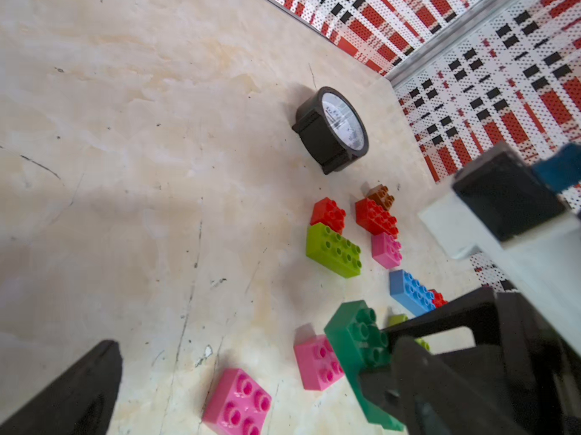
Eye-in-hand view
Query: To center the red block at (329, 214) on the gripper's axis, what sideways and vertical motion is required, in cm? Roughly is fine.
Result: right 8 centimetres and down 7 centimetres
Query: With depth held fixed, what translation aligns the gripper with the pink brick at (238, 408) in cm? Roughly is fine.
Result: left 1 centimetre, then down 10 centimetres
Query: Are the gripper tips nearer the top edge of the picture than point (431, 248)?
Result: no
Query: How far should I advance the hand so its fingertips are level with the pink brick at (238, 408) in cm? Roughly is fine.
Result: about 4 centimetres
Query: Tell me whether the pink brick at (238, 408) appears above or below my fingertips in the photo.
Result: below
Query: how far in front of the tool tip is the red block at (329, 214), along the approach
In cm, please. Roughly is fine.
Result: about 21 centimetres
